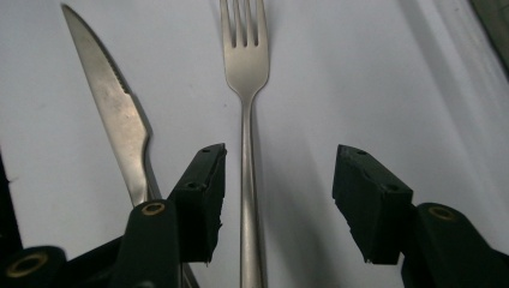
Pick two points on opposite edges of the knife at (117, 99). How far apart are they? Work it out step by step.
Real span ≈ 2.0 cm
Edge pixels: (97, 106), (132, 94)
Apparent span = √((132 − 97)² + (106 − 94)²) = 37 px
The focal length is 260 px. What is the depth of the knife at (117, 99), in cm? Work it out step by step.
Depth = focal length × real span ÷ apparent span = 260 × 2.0 ÷ 37 = 14.1 cm
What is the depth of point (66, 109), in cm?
14.4
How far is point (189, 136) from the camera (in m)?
0.14
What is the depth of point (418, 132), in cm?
12.5
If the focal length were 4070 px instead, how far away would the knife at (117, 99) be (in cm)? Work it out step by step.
Depth = focal length × real span ÷ apparent span = 4070 × 2.0 ÷ 37 = 220.0 cm
